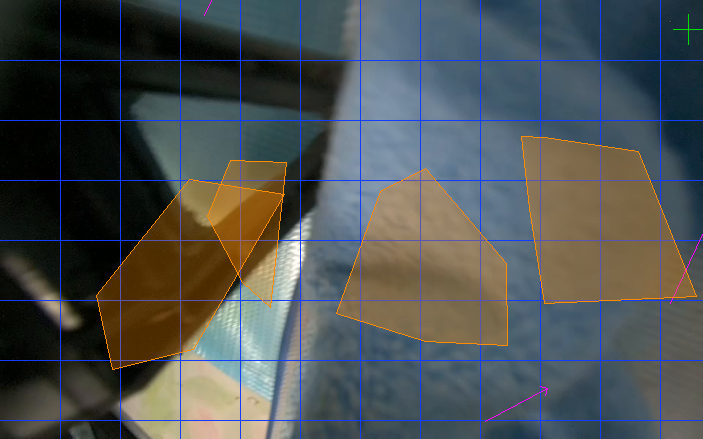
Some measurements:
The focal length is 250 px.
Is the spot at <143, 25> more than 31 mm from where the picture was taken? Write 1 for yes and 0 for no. 1
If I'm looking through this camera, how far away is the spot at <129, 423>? 201 mm
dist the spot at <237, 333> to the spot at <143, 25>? 128 mm
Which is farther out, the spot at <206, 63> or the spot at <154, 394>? the spot at <154, 394>
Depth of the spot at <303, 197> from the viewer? 77 mm
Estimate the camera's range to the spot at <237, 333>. 136 mm
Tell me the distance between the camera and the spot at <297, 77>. 67 mm
